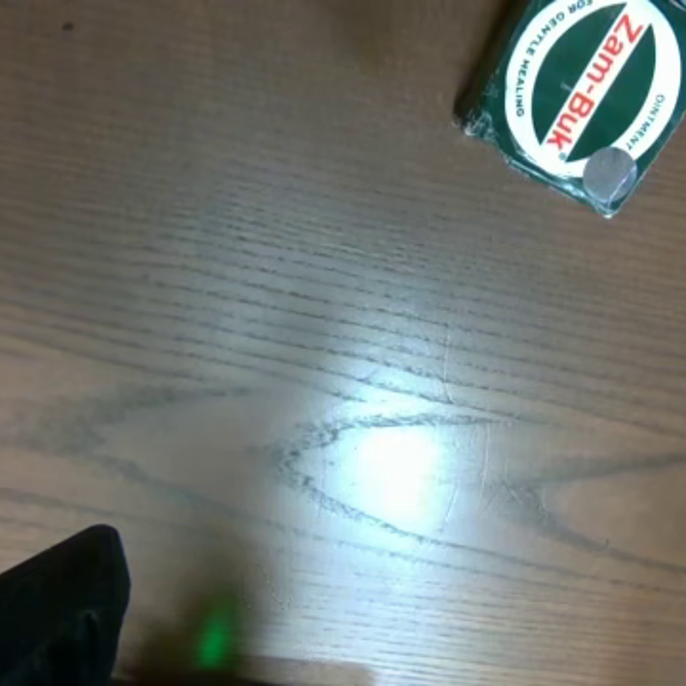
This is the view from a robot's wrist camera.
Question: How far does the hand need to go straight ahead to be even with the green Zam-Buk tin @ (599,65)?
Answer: roughly 5.3in

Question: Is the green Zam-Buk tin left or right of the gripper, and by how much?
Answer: 2.2in right

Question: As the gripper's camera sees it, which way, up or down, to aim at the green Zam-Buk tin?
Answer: up

